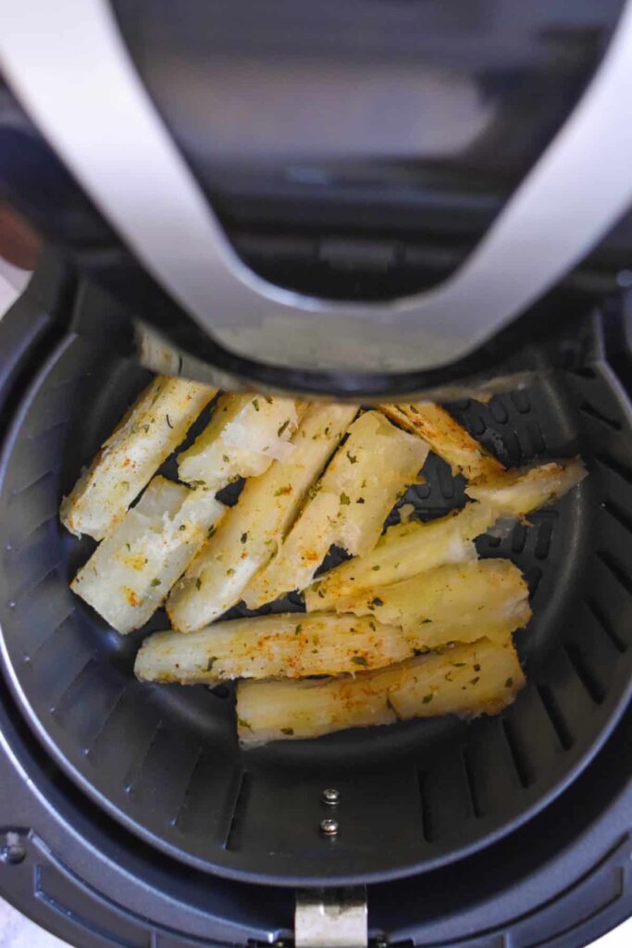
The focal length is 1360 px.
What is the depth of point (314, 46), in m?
0.288
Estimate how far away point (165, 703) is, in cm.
46.8
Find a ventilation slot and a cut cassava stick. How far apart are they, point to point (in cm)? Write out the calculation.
Ventilation slot: pixel (239, 813), depth ≈ 42.9 cm
Cut cassava stick: pixel (382, 695), depth ≈ 45.8 cm
Offset in the image plane ≈ 5.7 cm
Depth offset = 45.8 - 42.9 = 2.9 cm
Distance = √(offset in the image plane² + depth offset²) = √(5.7² + 2.9²) = 6.4 cm
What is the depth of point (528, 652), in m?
0.462
